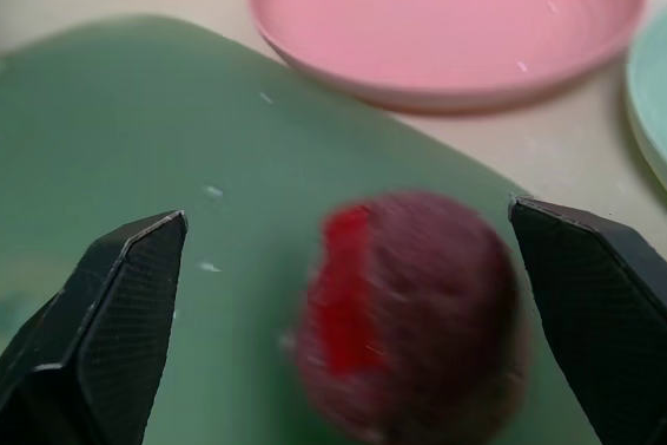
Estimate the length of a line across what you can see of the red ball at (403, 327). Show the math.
True span ≈ 4.9 cm
Opposite edges: (301, 317), (526, 339)
Apparent span = √((526 − 301)² + (339 − 317)²) = 226 px
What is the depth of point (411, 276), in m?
0.091
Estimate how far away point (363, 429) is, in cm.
9.0
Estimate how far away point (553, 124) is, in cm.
19.0
